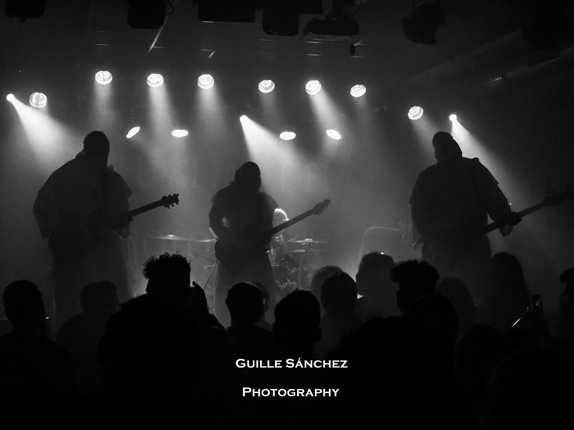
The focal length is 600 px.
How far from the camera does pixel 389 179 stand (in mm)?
12574

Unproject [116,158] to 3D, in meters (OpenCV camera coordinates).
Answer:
(-3.35, -1.11, 11.81)

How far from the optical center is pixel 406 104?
11277 millimetres

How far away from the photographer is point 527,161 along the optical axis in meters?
9.77

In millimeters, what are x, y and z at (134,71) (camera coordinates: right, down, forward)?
(-2766, -2613, 10886)

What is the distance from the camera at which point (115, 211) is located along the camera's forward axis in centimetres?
570

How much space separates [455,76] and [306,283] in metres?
4.21

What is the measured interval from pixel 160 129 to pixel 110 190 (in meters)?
6.33

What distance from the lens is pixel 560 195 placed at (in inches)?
253

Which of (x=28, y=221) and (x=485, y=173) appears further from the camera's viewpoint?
(x=28, y=221)

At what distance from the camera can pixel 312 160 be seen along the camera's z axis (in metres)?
12.9

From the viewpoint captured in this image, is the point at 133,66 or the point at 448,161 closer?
the point at 448,161

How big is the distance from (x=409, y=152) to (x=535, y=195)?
2964mm

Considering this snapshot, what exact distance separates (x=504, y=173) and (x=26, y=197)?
8.32 m

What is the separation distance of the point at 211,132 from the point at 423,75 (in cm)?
443

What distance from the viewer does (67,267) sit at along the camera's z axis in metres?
5.36

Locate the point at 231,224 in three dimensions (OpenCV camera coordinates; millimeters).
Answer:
(-581, 97, 6257)

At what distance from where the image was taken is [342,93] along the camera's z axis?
38.7ft

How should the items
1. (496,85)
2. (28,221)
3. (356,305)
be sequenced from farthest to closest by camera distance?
(28,221)
(496,85)
(356,305)

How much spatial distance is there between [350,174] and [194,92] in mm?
3771

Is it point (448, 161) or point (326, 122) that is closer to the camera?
point (448, 161)

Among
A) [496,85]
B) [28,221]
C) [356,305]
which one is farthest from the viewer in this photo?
[28,221]

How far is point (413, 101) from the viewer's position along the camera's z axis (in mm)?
11238
